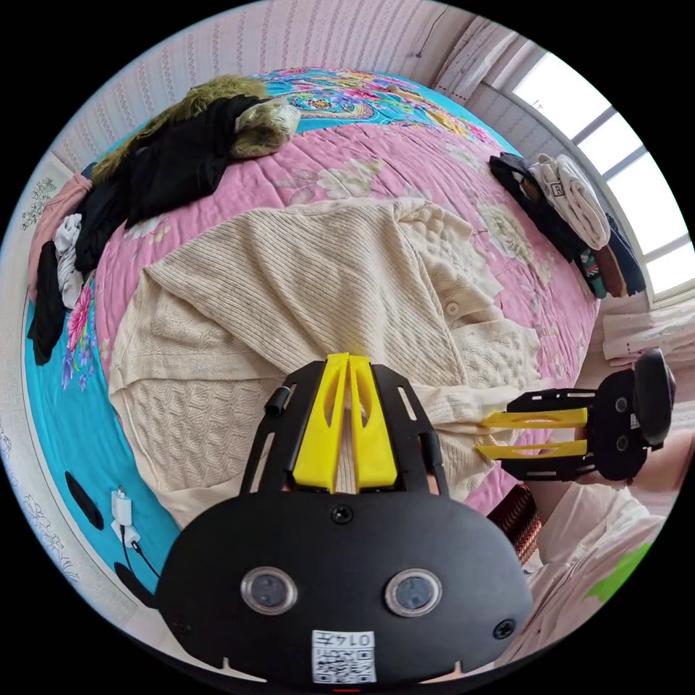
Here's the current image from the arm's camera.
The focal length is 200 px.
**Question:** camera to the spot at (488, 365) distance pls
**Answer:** 25.6 centimetres

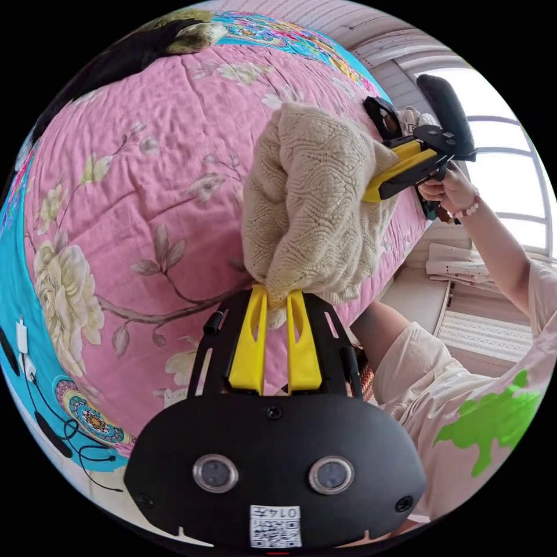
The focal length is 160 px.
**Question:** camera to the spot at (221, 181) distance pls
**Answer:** 19.2 centimetres

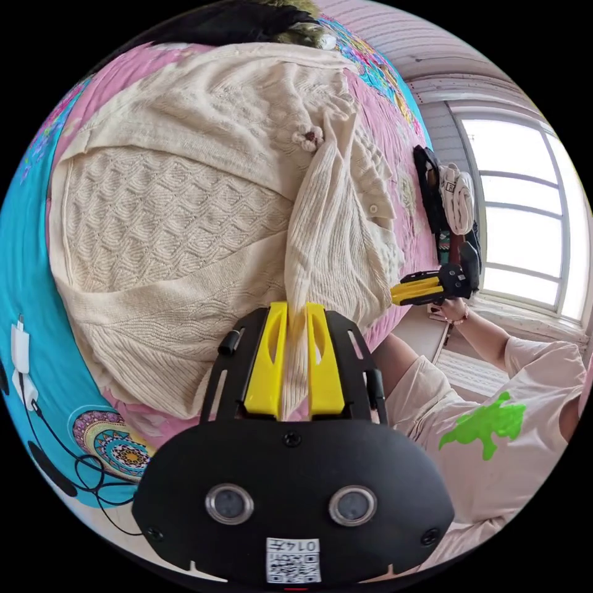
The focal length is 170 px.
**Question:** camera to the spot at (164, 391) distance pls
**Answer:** 13.8 centimetres

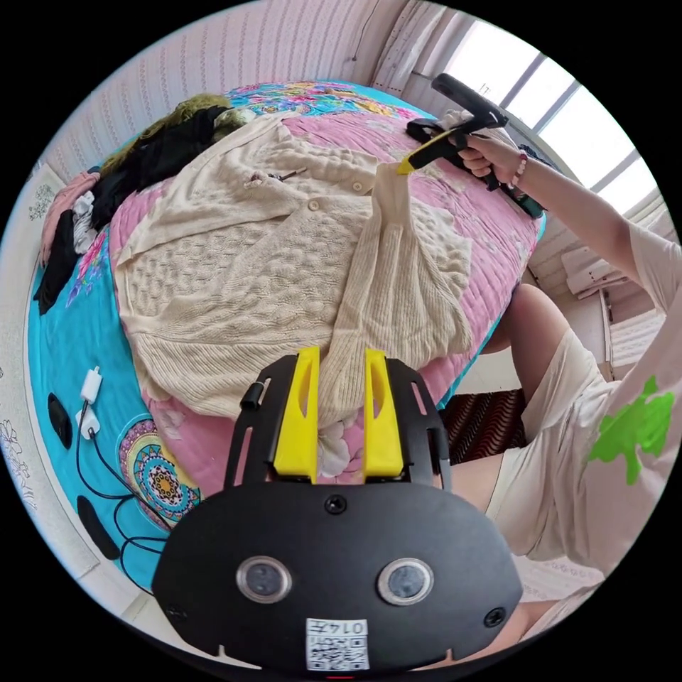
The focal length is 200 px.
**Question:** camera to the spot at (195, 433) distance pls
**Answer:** 19.6 centimetres

